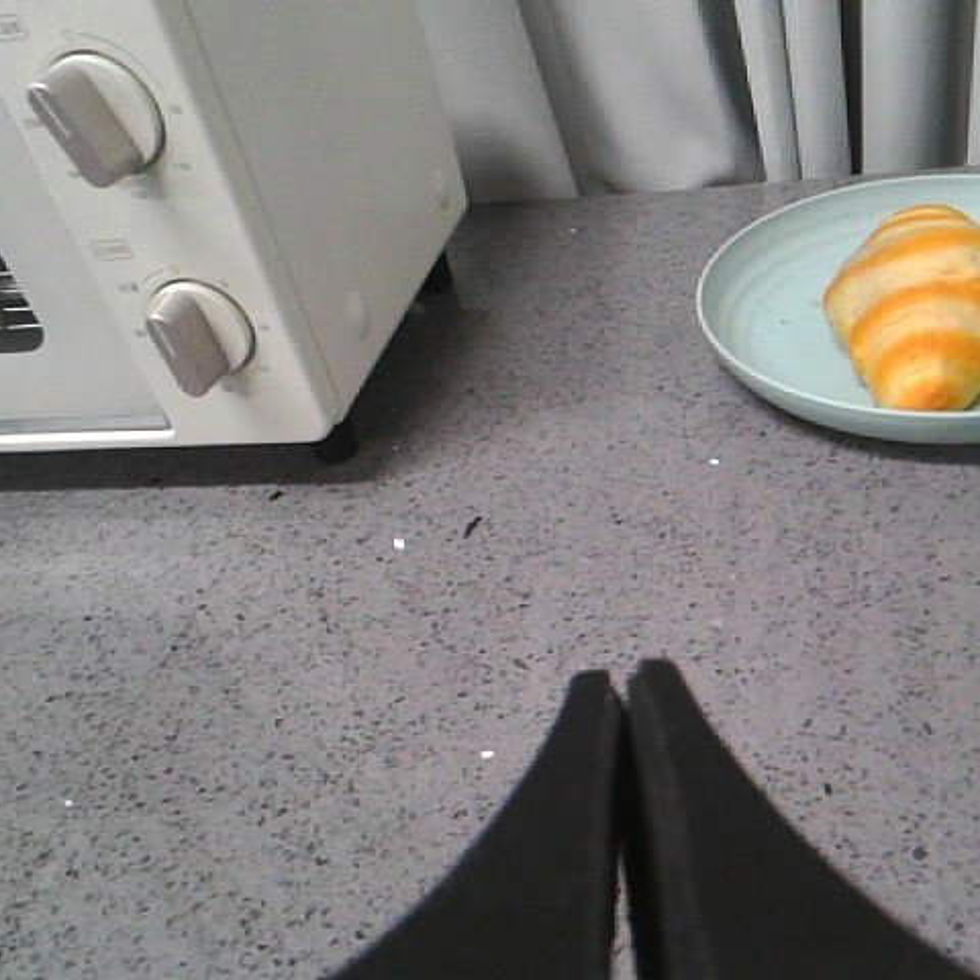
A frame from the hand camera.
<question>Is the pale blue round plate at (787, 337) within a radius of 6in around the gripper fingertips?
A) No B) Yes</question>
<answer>A</answer>
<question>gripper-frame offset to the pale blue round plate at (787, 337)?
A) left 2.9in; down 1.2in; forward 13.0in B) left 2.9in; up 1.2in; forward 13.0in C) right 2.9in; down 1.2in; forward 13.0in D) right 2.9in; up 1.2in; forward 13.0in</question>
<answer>C</answer>
